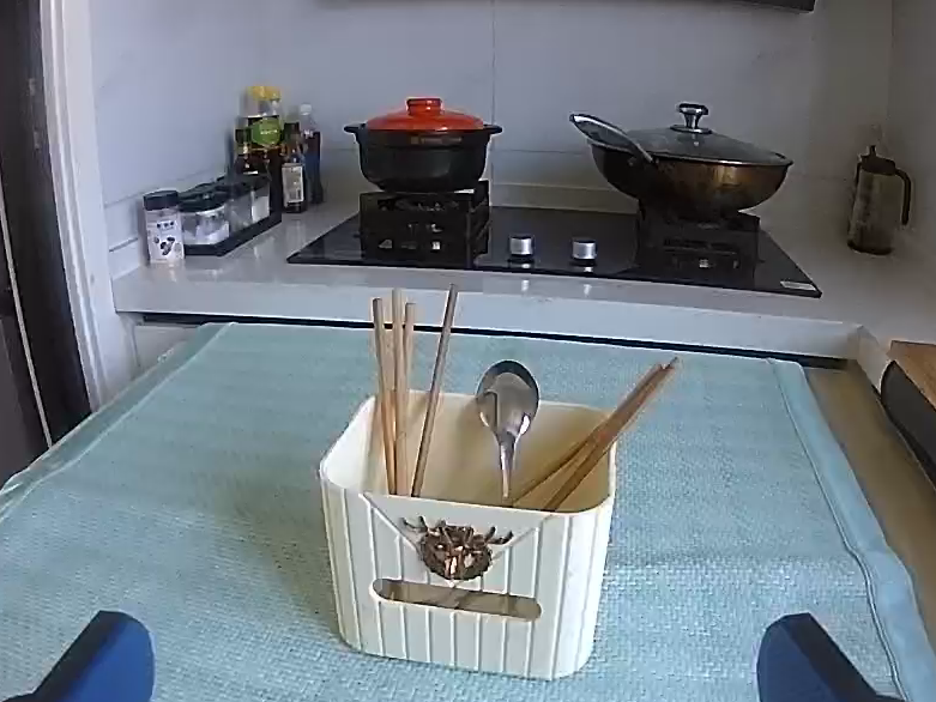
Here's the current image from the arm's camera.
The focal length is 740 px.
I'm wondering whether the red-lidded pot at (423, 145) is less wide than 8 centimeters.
no
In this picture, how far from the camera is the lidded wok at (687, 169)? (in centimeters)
I'd estimate 94.4 centimeters.
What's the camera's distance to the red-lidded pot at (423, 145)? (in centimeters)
Approximately 106.3 centimeters.
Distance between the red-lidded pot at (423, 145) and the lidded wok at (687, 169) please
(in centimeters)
It comes to 39.0 centimeters.
